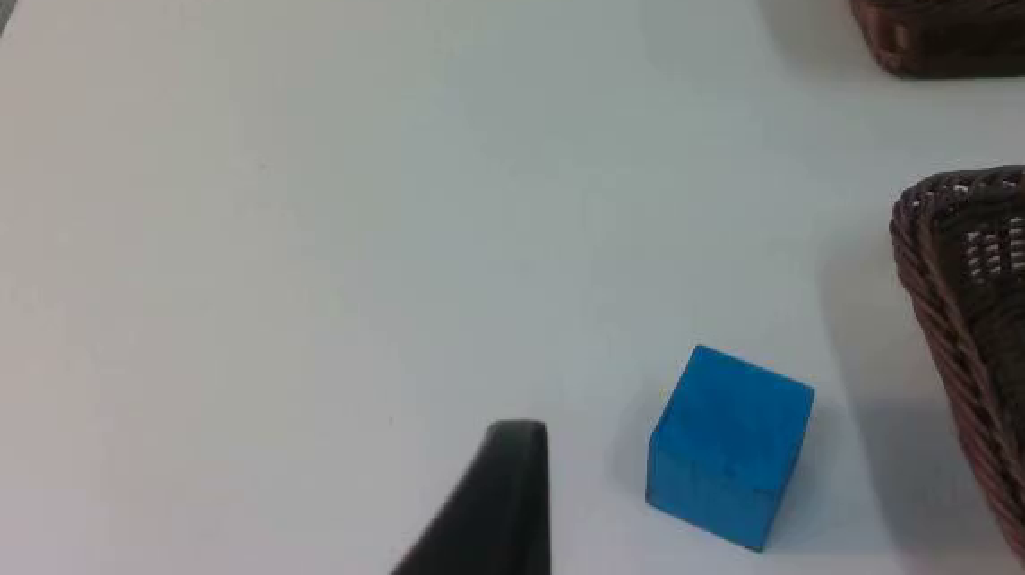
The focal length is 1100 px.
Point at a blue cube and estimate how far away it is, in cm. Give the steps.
Position in the image: (726, 441)
Edges: (695, 523), (755, 366)
Size in pixels = sqrt((755 - 695)^2 + (523 - 366)^2) = 168 px
Actual size ≈ 6.5 cm
Distance from the camera = focal length * actual size / size in pixels = 1100 * 6.5 / 168 = 42.6 cm
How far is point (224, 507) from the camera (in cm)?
44.1
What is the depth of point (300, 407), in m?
0.47
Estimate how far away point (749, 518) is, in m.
0.41
